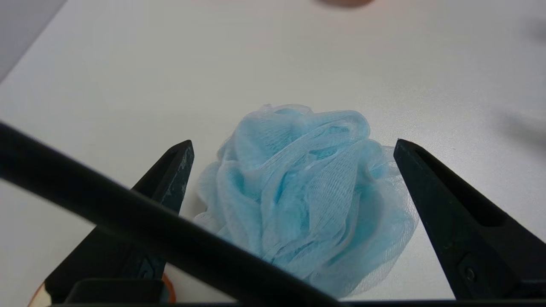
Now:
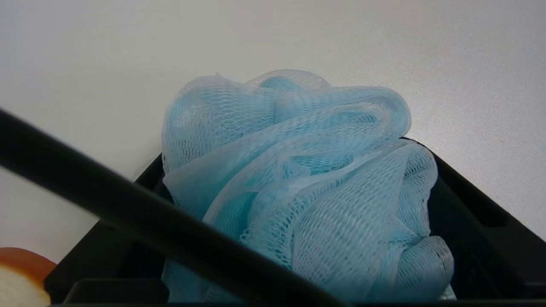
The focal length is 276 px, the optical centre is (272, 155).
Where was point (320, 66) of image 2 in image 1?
[321, 106]
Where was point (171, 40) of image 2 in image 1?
[220, 95]
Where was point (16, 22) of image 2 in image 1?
[121, 91]
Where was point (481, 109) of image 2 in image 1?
[439, 128]
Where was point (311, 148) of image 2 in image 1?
[310, 144]
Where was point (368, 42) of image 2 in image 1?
[353, 88]
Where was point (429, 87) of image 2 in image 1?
[399, 115]
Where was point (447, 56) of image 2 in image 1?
[410, 93]
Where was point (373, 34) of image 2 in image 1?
[356, 82]
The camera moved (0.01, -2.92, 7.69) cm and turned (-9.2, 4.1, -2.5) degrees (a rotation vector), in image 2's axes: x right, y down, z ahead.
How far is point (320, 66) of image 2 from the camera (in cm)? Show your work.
In image 1: (321, 106)
Lens distortion: small
Without the rotation = (321, 106) rotated by (9.2, -4.1, 2.5) degrees = (306, 61)
Shift in x = 306 − 320 = -14 px
Pixels from centre = 306 − 272 = 34 px
Depth = (focal length × move right − pixels from centre × move ahead) / shift = (276 × 0.01 − 34 × 7.69) / (-14) = (2.76 − 261.46) / (-14) = -258.7 / (-14) = 18.5 cm
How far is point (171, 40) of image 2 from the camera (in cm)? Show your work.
In image 1: (220, 95)
Lens distortion: small
Without the rotation = (220, 95) rotated by (9.2, -4.1, 2.5) degrees = (200, 42)
Shift in x = 200 − 171 = 29 px
Pixels from centre = 200 − 272 = -72 px
Depth = (focal length × move right − pixels from centre × move ahead) / shift = (276 × 0.01 − (-72) × 7.69) / 29 = (2.76 − (-553.68)) / 29 = 556.44 / 29 = 19.2 cm
